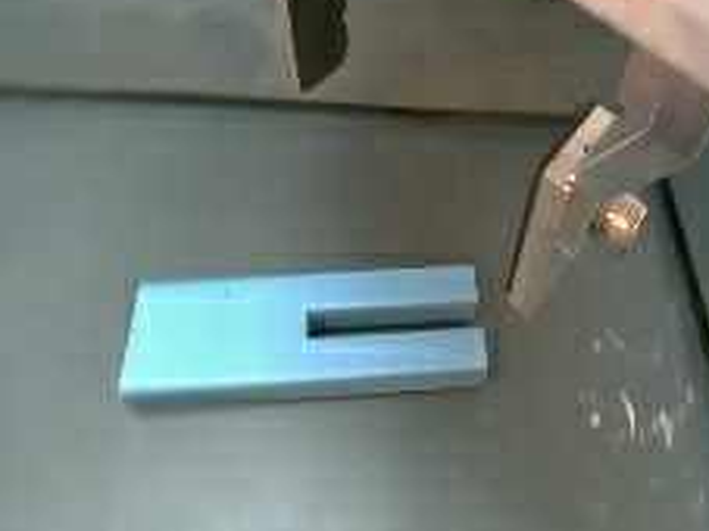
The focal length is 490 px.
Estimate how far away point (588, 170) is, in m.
0.10
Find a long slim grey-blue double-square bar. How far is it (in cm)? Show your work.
Location: (376, 332)
Edge pixels: (130, 345), (473, 327)
Size in pixels = sqrt((473 - 130)^2 + (345 - 327)^2) = 343 px
Real size: about 14.9 cm
Distance from the camera = focal length * real size / size in pixels = 490 * 14.9 / 343 = 21.3 cm
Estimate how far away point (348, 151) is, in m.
0.27
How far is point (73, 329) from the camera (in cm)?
22.2
